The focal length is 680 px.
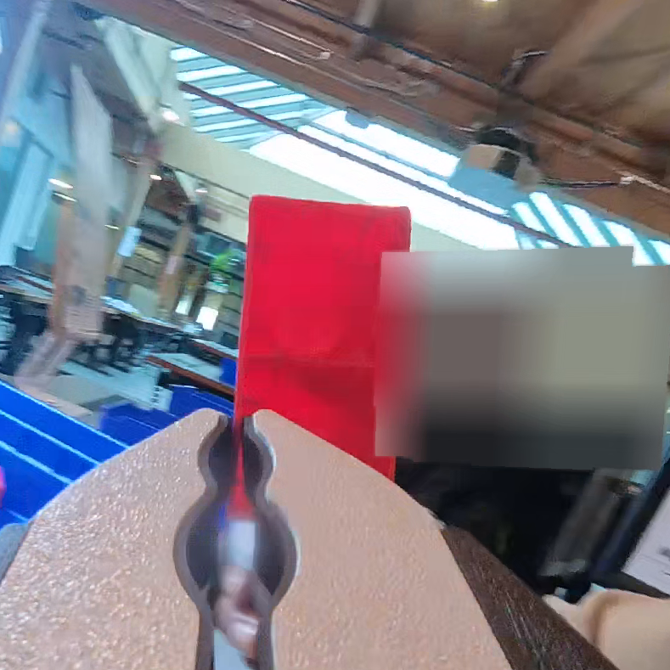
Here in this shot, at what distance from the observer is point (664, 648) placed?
0.424 m

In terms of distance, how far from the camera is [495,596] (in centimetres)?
8.4

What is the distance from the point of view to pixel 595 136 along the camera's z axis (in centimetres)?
550.6

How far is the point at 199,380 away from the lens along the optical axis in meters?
3.024

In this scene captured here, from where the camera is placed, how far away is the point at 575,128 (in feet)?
18.026
